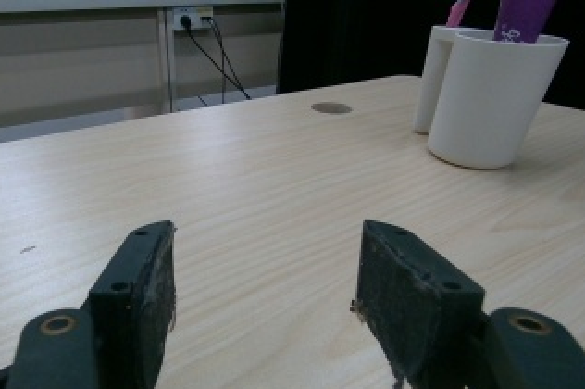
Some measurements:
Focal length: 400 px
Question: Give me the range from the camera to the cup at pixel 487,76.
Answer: 29 centimetres.

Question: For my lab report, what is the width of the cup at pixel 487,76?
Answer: 10 centimetres.

